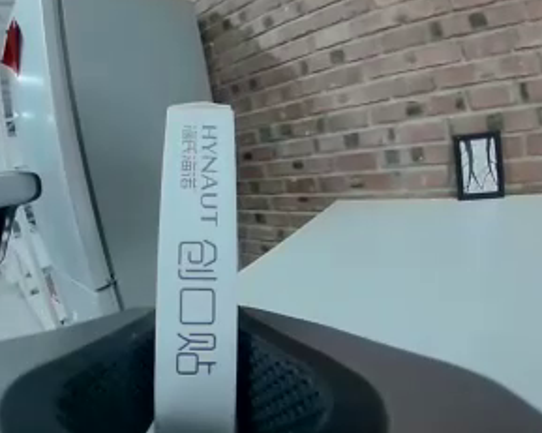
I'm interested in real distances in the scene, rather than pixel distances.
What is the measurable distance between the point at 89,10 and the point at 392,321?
34.79 inches

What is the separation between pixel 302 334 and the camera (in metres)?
0.089

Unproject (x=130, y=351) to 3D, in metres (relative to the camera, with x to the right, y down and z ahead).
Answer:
(-0.039, 0.041, 0.073)

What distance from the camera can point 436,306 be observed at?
1.172ft

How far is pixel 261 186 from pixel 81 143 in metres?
0.616

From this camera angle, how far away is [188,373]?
0.264 ft

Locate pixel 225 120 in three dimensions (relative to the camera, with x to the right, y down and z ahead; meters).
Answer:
(-0.015, -0.034, 0.095)

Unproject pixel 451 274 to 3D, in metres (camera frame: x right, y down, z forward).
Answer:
(0.270, 0.091, 0.412)

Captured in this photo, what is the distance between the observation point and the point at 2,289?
76.28 inches

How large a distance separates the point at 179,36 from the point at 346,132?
1.973 ft

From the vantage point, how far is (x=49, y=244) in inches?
29.34

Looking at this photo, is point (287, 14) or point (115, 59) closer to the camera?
point (115, 59)

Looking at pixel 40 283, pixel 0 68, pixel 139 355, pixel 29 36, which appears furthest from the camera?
pixel 40 283

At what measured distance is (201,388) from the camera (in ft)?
0.266

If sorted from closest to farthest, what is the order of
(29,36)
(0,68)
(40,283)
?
(29,36), (0,68), (40,283)

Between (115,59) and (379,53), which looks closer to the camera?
(115,59)

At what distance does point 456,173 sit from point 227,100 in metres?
0.745

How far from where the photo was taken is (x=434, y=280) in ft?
1.342

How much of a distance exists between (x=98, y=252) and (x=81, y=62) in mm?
466

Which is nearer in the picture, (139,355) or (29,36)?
(139,355)

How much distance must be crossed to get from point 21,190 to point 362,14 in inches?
32.55

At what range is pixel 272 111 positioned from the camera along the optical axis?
0.881 m

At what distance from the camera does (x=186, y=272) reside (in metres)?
0.085
